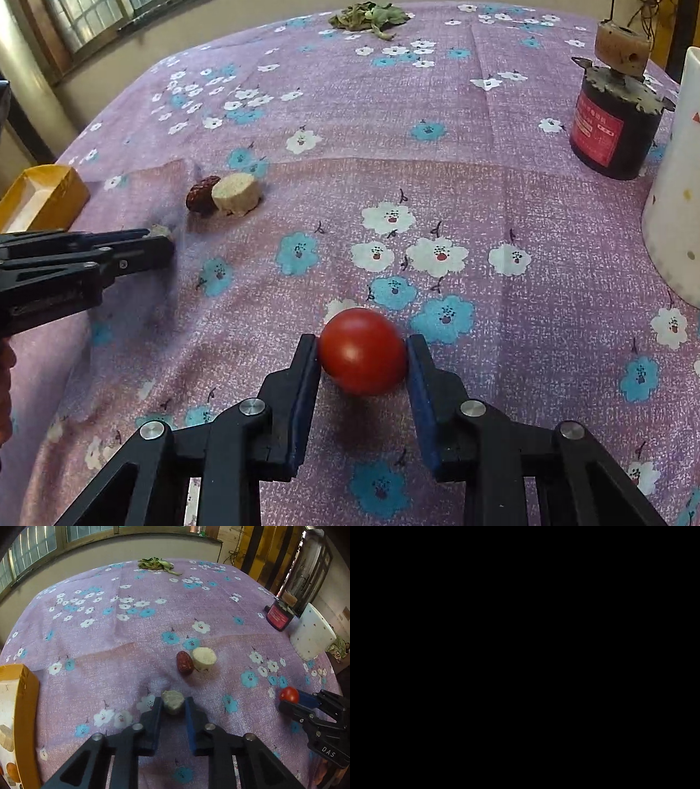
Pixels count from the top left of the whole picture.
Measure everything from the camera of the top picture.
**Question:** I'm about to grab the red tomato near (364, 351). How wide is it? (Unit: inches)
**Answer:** approx. 1.3 inches

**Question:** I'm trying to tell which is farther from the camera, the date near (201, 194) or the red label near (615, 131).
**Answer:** the date

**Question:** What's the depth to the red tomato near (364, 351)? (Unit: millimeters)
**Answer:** approx. 102 millimeters

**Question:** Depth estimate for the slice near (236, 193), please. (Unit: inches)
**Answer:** approx. 7.1 inches

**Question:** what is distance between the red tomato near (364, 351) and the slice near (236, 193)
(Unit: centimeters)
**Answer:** approx. 12.5 centimeters

